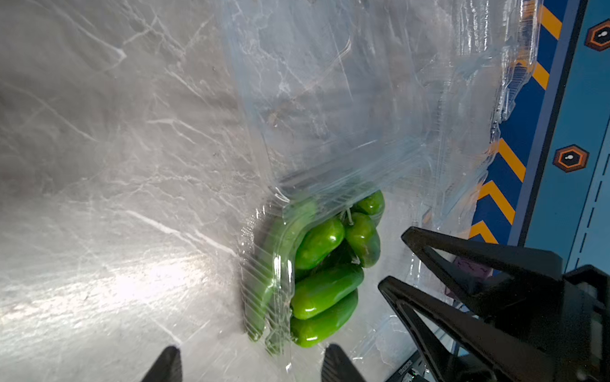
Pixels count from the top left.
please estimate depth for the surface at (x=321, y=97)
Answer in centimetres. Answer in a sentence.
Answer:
The estimated depth of the surface at (x=321, y=97) from the camera is 22.8 centimetres.
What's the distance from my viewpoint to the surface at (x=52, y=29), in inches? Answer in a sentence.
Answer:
The surface at (x=52, y=29) has a depth from the camera of 3.9 inches.
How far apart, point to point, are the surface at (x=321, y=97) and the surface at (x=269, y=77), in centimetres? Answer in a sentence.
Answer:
The real-world distance between the surface at (x=321, y=97) and the surface at (x=269, y=77) is approximately 5.4 centimetres.
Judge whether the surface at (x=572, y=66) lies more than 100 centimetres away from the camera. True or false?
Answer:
False
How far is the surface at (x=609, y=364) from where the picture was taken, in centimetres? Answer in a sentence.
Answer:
The distance from the camera to the surface at (x=609, y=364) is 18.2 centimetres.
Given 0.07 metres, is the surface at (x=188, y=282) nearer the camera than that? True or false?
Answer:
False
